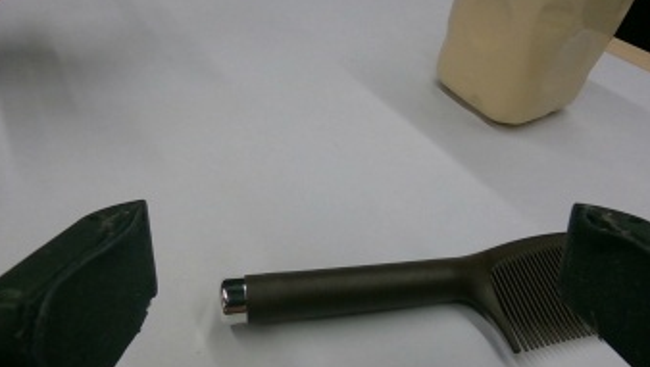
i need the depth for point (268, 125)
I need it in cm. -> 27.0 cm
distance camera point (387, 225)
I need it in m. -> 0.216 m
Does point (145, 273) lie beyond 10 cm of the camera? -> No
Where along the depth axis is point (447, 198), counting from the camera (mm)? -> 233 mm
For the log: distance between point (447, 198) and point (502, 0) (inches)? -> 4.7 in
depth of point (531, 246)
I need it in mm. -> 199 mm
